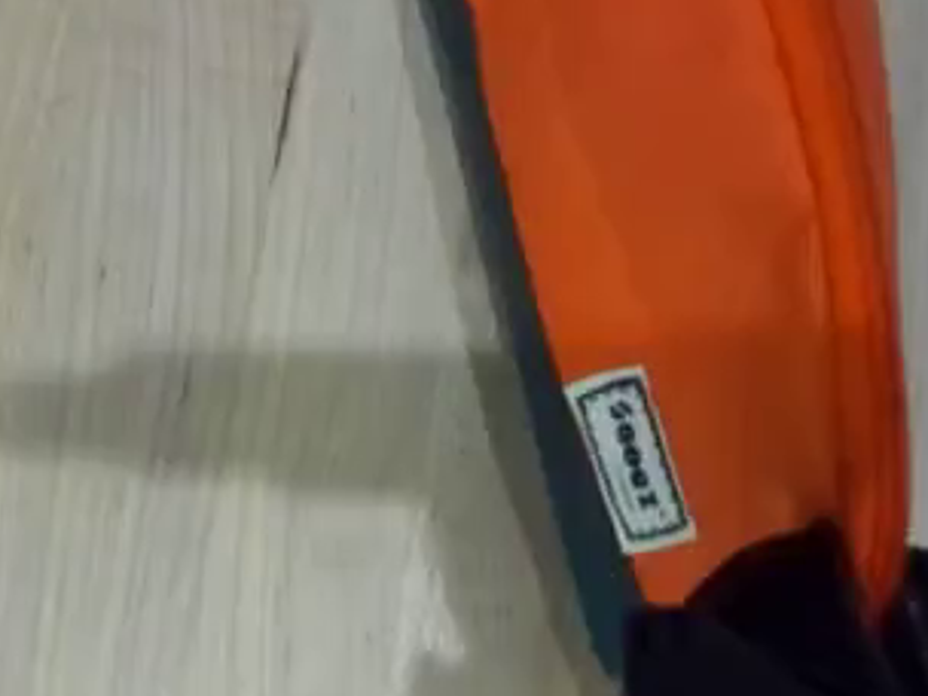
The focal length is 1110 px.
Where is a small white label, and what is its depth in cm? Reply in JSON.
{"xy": [633, 465], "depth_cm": 20.9}
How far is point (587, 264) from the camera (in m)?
0.207
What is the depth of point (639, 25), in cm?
19.4
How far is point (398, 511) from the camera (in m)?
0.267
